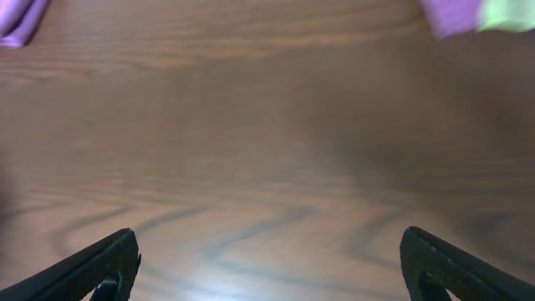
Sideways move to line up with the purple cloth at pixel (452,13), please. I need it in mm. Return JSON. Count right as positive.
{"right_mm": 183}

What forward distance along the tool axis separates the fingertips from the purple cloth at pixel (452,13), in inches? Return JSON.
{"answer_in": 8.9}

